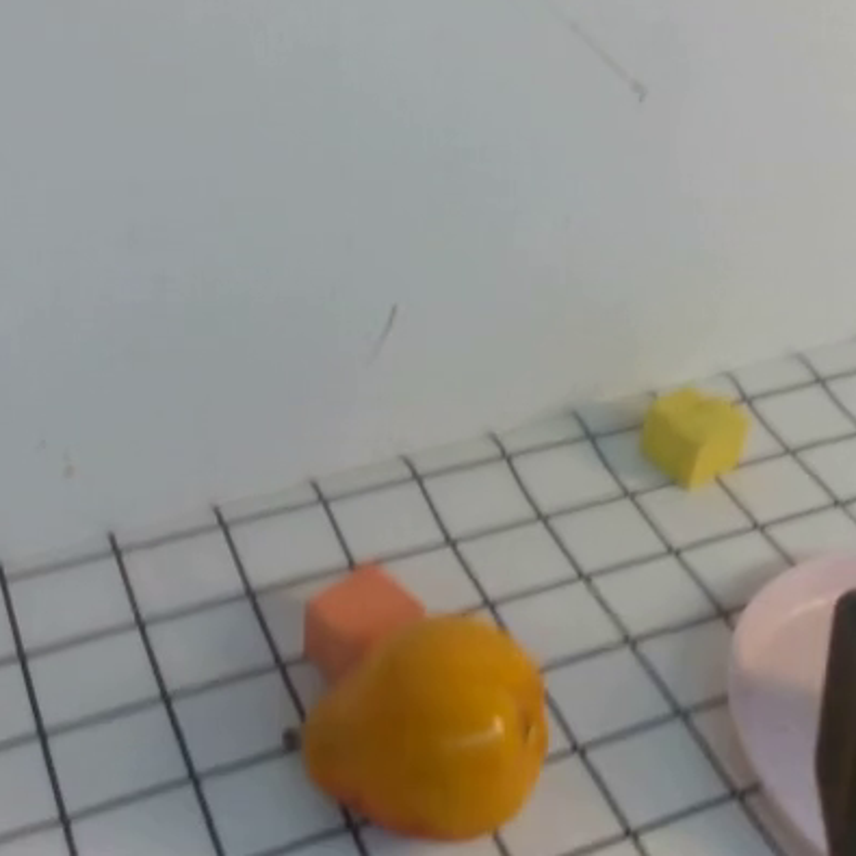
Prompt: Compute the depth of the plate at column 781, row 640 in camera coordinates.
Response: The depth is 0.570 meters.

Prompt: I'd like to know the width of the yellow block at column 694, row 432.
Response: That'd be about 0.050 meters.

Prompt: Q: distance between the plate at column 781, row 640 and the yellow block at column 694, row 432?
Response: It comes to 0.123 meters.

Prompt: So how far away from us is the yellow block at column 694, row 432 in this picture?
Response: Around 0.658 meters.

